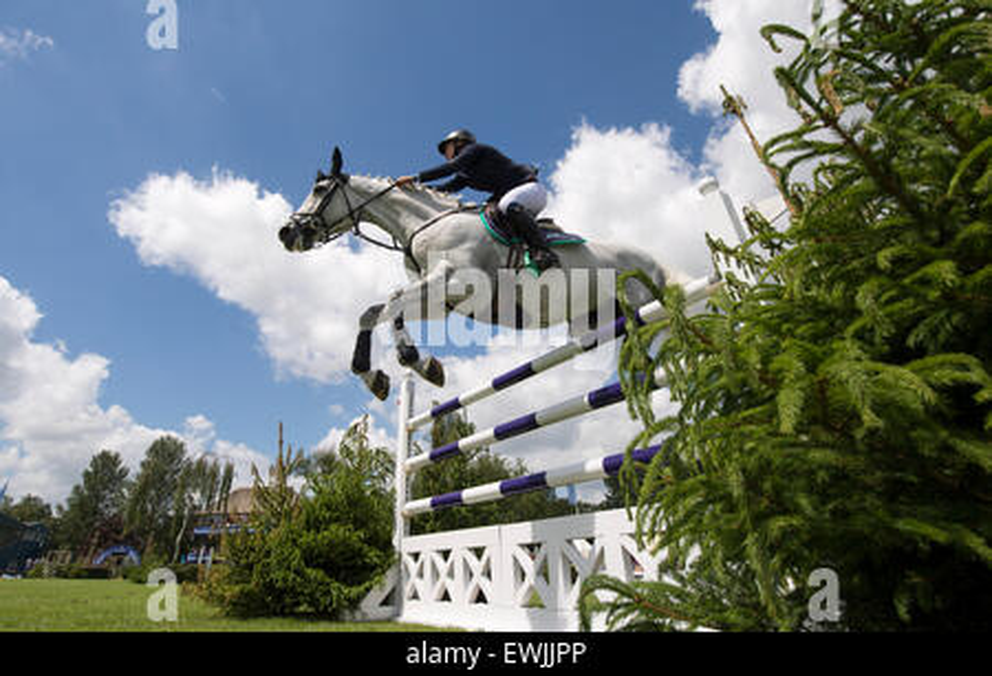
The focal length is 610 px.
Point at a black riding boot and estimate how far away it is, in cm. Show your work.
Location: (532, 238)
Edge pixels: (510, 205), (552, 267)
Span in the image = sqrt((552 - 510)^2 + (267 - 205)^2) = 75 px
Real span: about 48.1 cm
Depth = focal length * real span / span in the image = 610 * 48.1 / 75 = 391.2 cm
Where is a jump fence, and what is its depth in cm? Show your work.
Location: (527, 549)
Edge pixels: (435, 624), (726, 197)
Span in the image = sqrt((726 - 435)^2 + (624 - 197)^2) = 517 px
Real span: about 287.5 cm
Depth = focal length * real span / span in the image = 610 * 287.5 / 517 = 339.2 cm
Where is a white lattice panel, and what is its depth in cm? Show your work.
Location: (512, 573)
Edge pixels: (367, 600), (655, 558)
Span in the image = sqrt((655 - 367)^2 + (600 - 558)^2) = 291 px
Real span: about 161.2 cm
Depth = focal length * real span / span in the image = 610 * 161.2 / 291 = 337.9 cm
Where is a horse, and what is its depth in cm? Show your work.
Location: (457, 267)
Edge pixels: (281, 232), (651, 298)
Span in the image = sqrt((651 - 281)^2 + (298 - 232)^2) = 376 px
Real span: about 255.9 cm
Depth = focal length * real span / span in the image = 610 * 255.9 / 376 = 415.2 cm
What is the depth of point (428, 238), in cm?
425.3
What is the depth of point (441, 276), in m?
3.975
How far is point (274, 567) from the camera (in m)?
4.085
